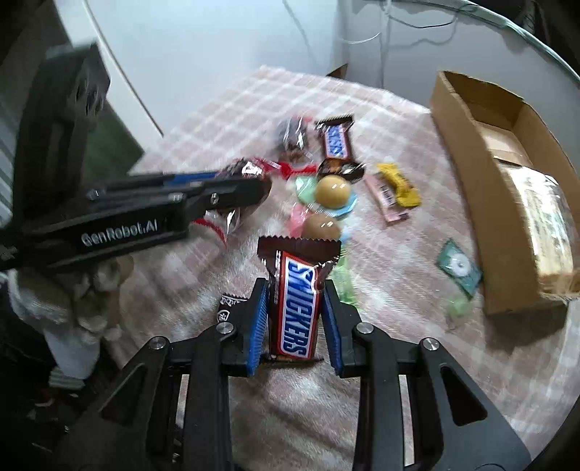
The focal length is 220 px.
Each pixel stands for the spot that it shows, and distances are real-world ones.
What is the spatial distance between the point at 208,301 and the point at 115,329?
0.378 feet

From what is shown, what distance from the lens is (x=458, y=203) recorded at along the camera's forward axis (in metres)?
0.157

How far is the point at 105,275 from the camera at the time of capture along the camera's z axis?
96 mm

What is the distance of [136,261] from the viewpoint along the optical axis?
0.594ft

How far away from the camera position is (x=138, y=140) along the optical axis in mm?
262

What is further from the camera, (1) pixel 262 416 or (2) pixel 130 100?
(2) pixel 130 100

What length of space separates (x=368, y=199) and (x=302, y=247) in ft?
0.302

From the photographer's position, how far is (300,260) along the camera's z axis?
107mm

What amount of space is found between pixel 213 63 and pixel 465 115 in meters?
0.374

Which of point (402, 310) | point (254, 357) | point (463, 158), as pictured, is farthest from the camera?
point (463, 158)

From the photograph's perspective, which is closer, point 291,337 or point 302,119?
point 291,337

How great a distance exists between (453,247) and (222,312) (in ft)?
0.586

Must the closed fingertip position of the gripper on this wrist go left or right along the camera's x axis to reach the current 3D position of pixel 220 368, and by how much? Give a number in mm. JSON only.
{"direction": "left", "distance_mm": 23}

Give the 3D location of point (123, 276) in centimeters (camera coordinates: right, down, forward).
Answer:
(-10.7, 3.1, 11.1)

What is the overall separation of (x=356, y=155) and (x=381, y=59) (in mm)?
577

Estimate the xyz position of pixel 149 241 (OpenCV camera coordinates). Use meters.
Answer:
(-0.054, 0.005, 0.072)

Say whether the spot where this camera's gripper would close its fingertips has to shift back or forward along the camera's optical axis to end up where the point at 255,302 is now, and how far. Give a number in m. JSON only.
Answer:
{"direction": "back", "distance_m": 0.035}

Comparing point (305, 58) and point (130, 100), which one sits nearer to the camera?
point (130, 100)

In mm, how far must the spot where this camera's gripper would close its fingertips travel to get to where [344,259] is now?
46

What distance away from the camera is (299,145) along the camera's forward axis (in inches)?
7.48

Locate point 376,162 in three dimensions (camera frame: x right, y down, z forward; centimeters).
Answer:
(7.8, -6.1, 19.0)

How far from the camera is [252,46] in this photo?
31.9cm

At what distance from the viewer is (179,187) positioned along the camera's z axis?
9.6cm

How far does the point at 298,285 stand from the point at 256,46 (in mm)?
448

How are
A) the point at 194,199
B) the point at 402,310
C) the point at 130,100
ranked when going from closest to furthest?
the point at 194,199
the point at 402,310
the point at 130,100

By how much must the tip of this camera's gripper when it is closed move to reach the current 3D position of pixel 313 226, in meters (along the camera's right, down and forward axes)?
(0.014, -0.038, 0.026)

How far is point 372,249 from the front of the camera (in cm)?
15.4
